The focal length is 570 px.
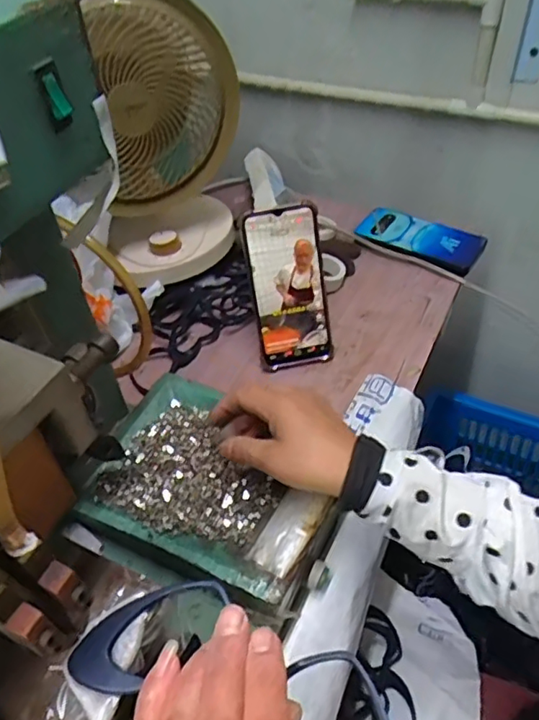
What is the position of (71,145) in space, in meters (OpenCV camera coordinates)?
(-0.102, -0.111, 0.297)

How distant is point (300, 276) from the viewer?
59.6 cm

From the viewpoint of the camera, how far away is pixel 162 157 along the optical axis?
624mm

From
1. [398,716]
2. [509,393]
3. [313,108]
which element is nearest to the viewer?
[398,716]

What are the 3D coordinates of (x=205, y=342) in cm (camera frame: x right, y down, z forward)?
(-7.4, -2.0, 66.5)

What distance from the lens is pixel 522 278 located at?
1077mm

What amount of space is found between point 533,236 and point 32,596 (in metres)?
0.998

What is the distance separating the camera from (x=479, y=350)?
1288 millimetres

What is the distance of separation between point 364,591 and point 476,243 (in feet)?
1.578

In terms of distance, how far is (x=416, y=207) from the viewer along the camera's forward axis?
1.098 metres

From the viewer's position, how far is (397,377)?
0.620 metres

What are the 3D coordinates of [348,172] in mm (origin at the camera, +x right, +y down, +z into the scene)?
(147, -348, 1068)

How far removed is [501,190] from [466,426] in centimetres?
41.1

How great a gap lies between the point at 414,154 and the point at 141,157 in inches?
21.72

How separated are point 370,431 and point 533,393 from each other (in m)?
0.924

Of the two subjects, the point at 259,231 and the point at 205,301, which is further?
the point at 205,301

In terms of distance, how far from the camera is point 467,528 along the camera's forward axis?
37.8 cm

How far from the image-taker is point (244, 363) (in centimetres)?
64.3

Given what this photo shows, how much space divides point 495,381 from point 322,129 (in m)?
0.721

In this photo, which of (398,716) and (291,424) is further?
(398,716)

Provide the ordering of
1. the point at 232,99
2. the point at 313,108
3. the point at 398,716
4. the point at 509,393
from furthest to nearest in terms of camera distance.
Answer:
the point at 509,393 → the point at 313,108 → the point at 232,99 → the point at 398,716

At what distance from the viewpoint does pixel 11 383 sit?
0.207 meters
